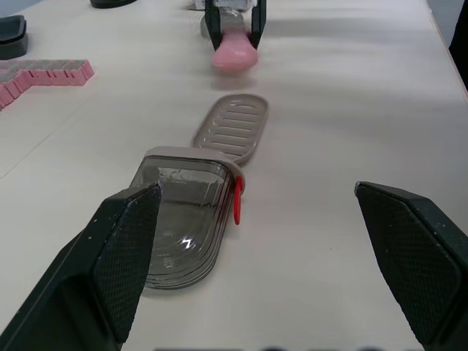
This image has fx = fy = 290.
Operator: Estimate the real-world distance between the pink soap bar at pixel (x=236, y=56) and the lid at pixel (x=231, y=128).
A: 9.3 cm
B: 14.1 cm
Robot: A: 9.3 cm
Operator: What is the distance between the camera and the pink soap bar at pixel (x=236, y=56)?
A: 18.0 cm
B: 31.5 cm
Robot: B: 31.5 cm
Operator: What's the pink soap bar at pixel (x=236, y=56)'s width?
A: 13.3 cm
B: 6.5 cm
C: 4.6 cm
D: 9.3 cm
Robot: C: 4.6 cm
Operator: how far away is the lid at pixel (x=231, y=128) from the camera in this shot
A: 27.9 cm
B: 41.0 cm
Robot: A: 27.9 cm
